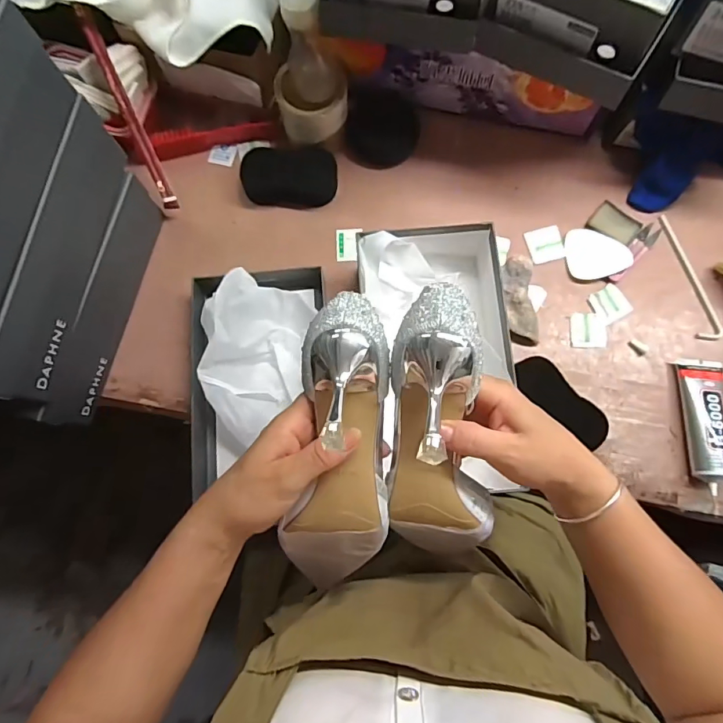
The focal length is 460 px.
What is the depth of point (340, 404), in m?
0.280
